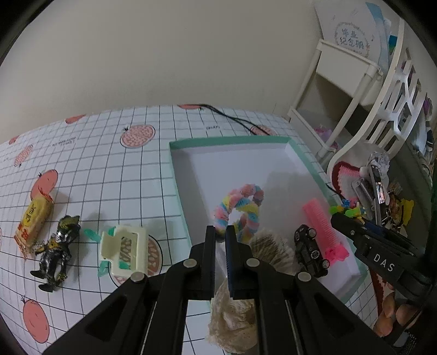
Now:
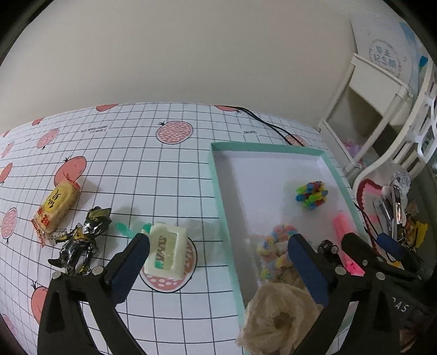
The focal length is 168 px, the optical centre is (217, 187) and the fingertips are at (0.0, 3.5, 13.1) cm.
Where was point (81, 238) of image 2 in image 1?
[54, 247]
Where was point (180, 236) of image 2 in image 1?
[140, 236]
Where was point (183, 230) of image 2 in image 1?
[143, 229]
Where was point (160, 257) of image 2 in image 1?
[127, 259]
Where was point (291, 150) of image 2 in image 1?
[255, 140]
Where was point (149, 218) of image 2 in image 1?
[115, 222]
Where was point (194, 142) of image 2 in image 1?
[156, 143]
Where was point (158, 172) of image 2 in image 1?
[122, 177]
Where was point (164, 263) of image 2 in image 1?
[131, 264]
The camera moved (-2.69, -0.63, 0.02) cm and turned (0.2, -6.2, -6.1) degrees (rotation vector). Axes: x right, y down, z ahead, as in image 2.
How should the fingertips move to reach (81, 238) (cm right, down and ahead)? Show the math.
Match in image 1: (54, 247)
Lens distortion: too large to triangulate
Depth by eye ≈ 12.4 cm
Right of the camera ≈ -14.0 cm
Down from the camera ≈ 5.2 cm
From the fingertips = (right, down, depth) - fingertips = (-14.0, 5.2, 12.4) - (0.0, 3.5, 13.1) = (-14.0, 1.7, -0.7) cm
If I closed now, would that point be between the fingertips? no
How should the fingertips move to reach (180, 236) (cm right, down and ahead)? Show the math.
Match in image 1: (140, 236)
Lens distortion: too large to triangulate
Depth by eye ≈ 15.0 cm
Right of the camera ≈ -3.4 cm
Down from the camera ≈ 4.6 cm
From the fingertips = (right, down, depth) - fingertips = (-3.4, 4.6, 15.0) - (0.0, 3.5, 13.1) = (-3.4, 1.1, 1.9) cm
If I closed now, would that point be between the fingertips? no
